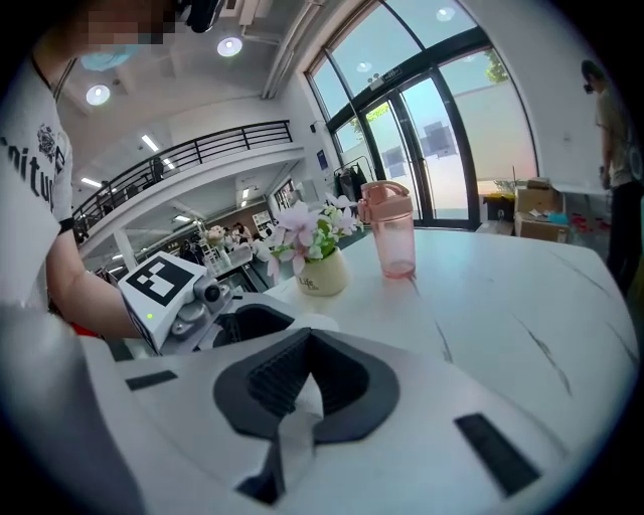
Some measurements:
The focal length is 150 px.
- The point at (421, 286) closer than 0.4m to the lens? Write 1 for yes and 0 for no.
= 1
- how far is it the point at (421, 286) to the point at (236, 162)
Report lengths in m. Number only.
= 4.2
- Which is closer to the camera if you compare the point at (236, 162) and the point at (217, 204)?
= point at (236, 162)
